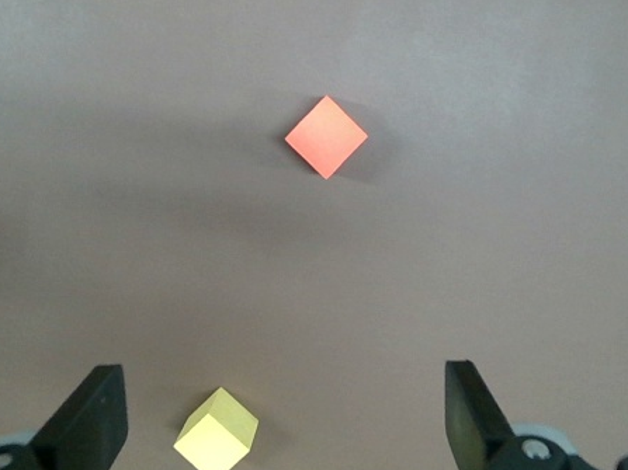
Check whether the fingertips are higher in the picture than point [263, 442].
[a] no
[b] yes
[b]
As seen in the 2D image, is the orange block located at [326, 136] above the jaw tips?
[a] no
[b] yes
[b]
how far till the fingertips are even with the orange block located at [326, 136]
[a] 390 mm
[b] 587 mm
[a]
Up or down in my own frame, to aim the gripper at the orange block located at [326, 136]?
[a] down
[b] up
[b]
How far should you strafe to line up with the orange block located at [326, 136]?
Right: 19 mm.
